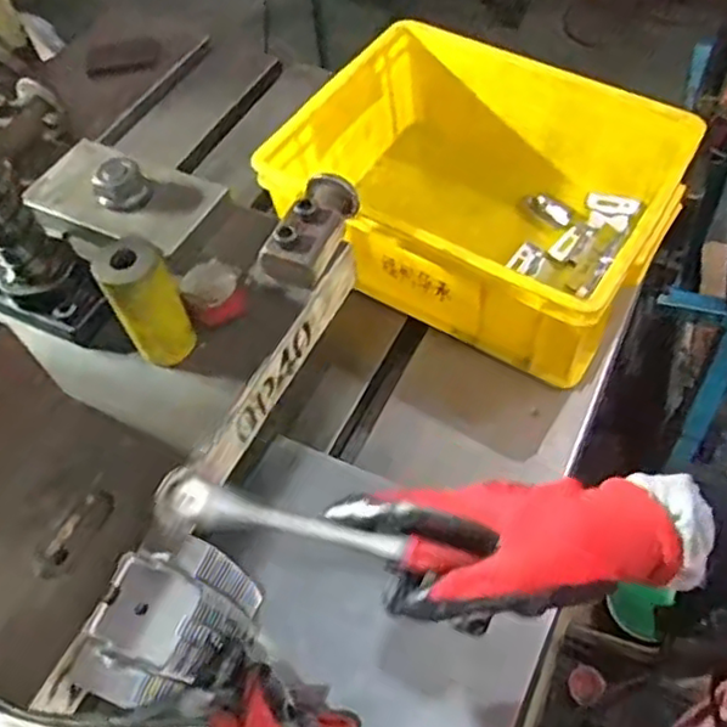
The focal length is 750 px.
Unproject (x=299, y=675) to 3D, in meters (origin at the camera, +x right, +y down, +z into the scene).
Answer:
(-0.043, 0.220, 0.556)

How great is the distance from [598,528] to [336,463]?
0.978 ft

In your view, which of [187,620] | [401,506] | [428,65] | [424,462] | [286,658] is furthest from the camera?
[428,65]

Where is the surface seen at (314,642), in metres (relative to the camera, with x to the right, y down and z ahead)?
(-0.033, 0.199, 0.558)

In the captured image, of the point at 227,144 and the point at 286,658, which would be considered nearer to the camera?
the point at 286,658

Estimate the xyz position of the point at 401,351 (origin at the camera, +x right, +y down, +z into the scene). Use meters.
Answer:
(0.037, -0.012, 0.707)

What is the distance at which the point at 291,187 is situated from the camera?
2.205ft

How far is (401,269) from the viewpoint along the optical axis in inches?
26.31

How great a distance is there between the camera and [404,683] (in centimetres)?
53.7

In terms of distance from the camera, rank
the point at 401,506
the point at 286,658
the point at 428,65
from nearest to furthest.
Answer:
the point at 401,506
the point at 286,658
the point at 428,65

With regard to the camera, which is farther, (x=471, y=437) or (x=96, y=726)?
(x=471, y=437)

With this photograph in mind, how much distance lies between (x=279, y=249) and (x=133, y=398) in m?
0.15

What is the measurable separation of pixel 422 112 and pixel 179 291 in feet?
1.40

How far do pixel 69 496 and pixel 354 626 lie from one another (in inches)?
8.41

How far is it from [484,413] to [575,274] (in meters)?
0.18

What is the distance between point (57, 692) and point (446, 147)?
647mm

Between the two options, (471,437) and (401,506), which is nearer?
(401,506)

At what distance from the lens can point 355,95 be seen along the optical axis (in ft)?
2.53

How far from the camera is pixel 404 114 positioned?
2.792ft

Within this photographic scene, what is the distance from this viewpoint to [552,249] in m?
0.75

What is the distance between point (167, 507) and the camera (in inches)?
15.83

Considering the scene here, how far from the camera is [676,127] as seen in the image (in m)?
0.68

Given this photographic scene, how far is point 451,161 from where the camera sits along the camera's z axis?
0.85 meters
